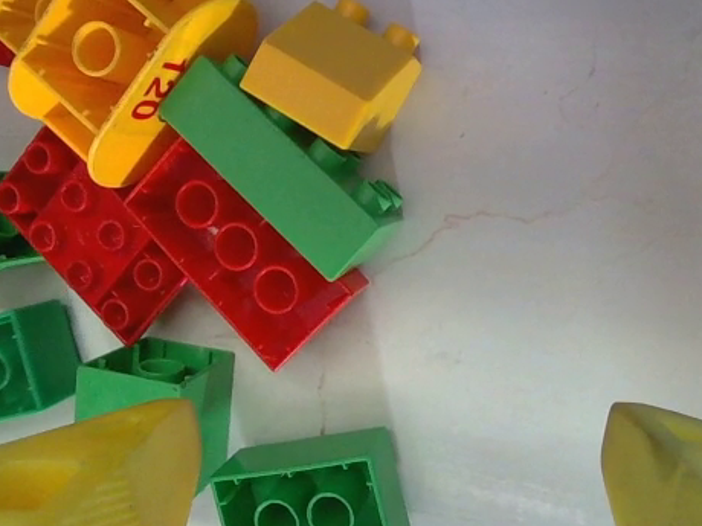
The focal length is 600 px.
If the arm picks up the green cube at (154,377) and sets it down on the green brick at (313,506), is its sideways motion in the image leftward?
No

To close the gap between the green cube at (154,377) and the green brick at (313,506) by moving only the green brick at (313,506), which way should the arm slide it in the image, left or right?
Left

